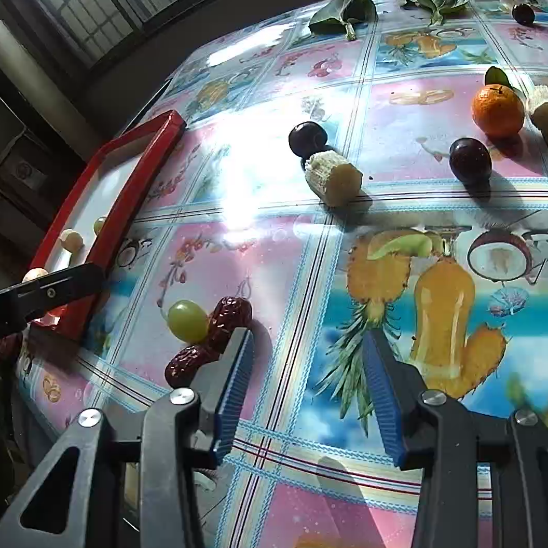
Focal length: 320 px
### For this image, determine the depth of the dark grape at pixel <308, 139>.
The camera is 217 millimetres from the dark grape at pixel <308, 139>.

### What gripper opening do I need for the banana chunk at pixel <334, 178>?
Best guess: 35 millimetres.

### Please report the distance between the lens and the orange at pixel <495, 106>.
Looks like 154 millimetres.

